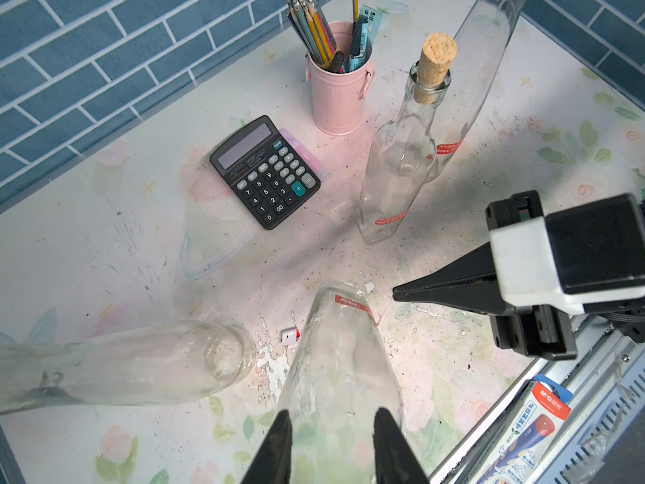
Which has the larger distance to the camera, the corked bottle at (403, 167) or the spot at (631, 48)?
the spot at (631, 48)

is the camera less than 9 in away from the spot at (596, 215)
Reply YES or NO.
YES

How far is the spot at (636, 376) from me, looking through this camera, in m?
about 0.354 m

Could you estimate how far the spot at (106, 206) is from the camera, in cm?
about 47.2 cm

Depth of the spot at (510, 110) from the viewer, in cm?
about 50.3 cm

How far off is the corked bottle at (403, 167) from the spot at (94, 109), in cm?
about 53.0 cm

